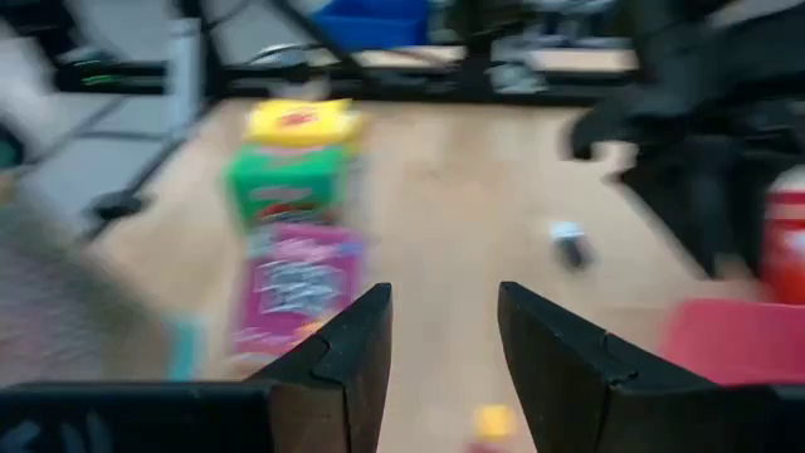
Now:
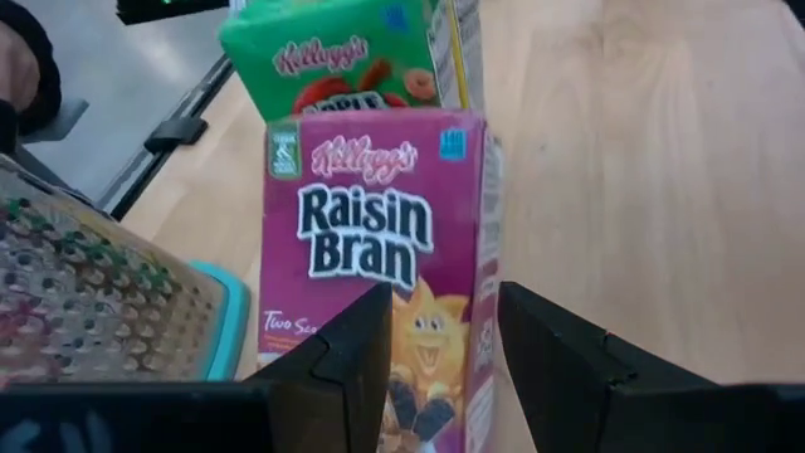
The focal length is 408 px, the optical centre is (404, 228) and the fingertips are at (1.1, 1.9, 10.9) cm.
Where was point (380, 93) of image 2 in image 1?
[311, 214]
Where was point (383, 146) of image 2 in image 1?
[316, 244]
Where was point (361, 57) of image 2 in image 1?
[305, 195]
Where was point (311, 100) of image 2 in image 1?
[268, 212]
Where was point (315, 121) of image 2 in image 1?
[278, 230]
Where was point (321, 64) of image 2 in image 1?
[280, 196]
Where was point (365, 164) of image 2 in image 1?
[305, 253]
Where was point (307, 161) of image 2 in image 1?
[271, 250]
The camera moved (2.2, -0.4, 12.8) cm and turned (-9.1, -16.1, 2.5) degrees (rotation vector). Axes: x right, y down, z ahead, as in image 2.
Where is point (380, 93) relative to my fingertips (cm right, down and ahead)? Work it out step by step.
Same point in image 1: (311, 214)
Lens distortion: small
With the camera's turn undone = (311, 214) rotated by (9.1, 16.1, -2.5) degrees = (425, 151)
Parallax in y = 151 − 93 = 58 px
Pixels from centre = 151 − 228 = -77 px
Depth = (focal length × move down − pixels from centre × move ahead) / parallax = (408 × (-0.4) − (-77) × 12.8) / 58 = (-163.2 − (-985.6)) / 58 = 822.4 / 58 = 14.2 cm
Right of the camera = (x − centre x) × depth / focal length = (380 − 404) × 14.2 / 408 = -0.8 cm
Down from the camera = (y − centre y) × depth / focal length = (93 − 228) × 14.2 / 408 = -4.7 cm
From the fingertips = (right, down, depth) − fingertips = (-0.8, -4.7, 14.2) − (1.1, 1.9, 10.9) = (-1.9, -6.6, 3.3) cm
If I closed now, would that point be between the fingertips? no
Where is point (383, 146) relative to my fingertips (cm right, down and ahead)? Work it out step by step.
Same point in image 1: (316, 244)
Lens distortion: small
With the camera's turn undone = (316, 244) rotated by (9.1, 16.1, -2.5) degrees = (431, 180)
Parallax in x = 431 − 383 = 48 px
Pixels from centre = 431 − 404 = 27 px
Depth = (focal length × move right − pixels from centre × move ahead) / parallax = (408 × 2.2 − 27 × 12.8) / 48 = (897.6 − 345.6) / 48 = 552 / 48 = 11.5 cm
Right of the camera = (x − centre x) × depth / focal length = (383 − 404) × 11.5 / 408 = -0.6 cm
Down from the camera = (y − centre y) × depth / focal length = (146 − 228) × 11.5 / 408 = -2.3 cm
From the fingertips = (right, down, depth) − fingertips = (-0.6, -2.3, 11.5) − (1.1, 1.9, 10.9) = (-1.7, -4.2, 0.6) cm
If I closed now, would that point be between the fingertips? no
